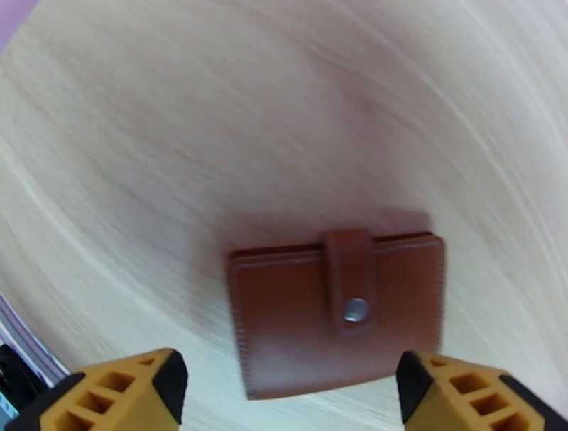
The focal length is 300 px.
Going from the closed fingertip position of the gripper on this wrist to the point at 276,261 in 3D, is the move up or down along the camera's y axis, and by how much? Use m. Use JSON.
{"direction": "up", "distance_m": 0.032}

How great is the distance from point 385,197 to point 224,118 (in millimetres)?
85

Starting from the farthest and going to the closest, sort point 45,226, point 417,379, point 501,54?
point 501,54 → point 45,226 → point 417,379

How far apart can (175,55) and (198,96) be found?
1.08 inches

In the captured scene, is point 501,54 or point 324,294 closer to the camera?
point 324,294

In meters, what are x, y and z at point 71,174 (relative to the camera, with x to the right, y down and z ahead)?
(-0.111, -0.024, 0.120)

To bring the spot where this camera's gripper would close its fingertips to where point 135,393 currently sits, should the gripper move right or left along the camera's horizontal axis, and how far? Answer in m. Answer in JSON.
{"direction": "left", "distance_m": 0.043}

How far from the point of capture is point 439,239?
0.433ft

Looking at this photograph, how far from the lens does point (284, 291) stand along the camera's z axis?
120 mm

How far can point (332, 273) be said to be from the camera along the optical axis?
0.120m

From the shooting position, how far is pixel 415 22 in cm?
13.5

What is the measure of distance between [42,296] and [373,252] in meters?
0.183

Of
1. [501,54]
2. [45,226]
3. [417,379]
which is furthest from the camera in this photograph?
[501,54]

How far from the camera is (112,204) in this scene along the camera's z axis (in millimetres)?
125

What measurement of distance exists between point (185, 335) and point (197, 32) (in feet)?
0.500

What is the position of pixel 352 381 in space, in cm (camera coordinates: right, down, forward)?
(3.1, 7.8, 12.8)

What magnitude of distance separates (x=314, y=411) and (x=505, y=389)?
0.123m

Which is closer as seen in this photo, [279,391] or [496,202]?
[279,391]

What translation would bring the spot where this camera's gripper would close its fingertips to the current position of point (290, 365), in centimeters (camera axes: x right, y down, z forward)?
(-0.1, 1.6, 3.2)

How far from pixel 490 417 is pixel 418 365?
34 millimetres

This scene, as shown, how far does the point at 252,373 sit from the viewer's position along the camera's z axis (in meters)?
0.121

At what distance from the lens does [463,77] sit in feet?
0.465

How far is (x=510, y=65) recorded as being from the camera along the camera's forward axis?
5.75 inches

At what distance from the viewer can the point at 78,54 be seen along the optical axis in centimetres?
11.3

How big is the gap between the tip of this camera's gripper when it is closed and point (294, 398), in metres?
0.076

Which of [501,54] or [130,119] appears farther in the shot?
[501,54]

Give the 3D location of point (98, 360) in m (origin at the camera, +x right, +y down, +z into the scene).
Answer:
(-0.109, 0.080, 0.129)
